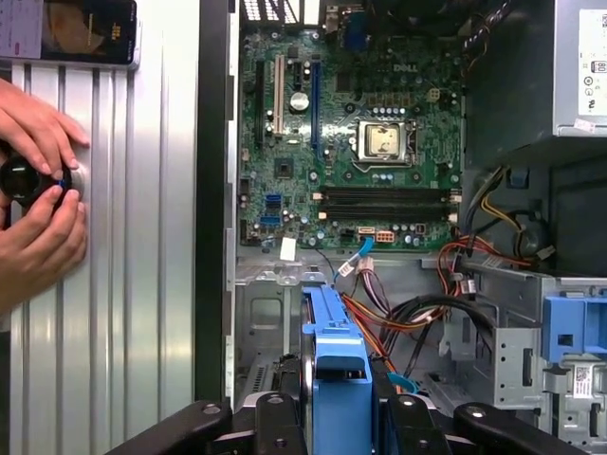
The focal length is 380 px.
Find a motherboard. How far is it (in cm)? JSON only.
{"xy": [360, 141], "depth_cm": 41.8}
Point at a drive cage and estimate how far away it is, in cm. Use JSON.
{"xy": [340, 384], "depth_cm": 13.0}
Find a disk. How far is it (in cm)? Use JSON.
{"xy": [336, 365], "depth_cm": 13.3}
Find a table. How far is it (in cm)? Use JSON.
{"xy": [143, 238], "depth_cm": 43.7}
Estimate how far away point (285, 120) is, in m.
0.420
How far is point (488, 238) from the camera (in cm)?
43.2
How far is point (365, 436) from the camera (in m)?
0.127
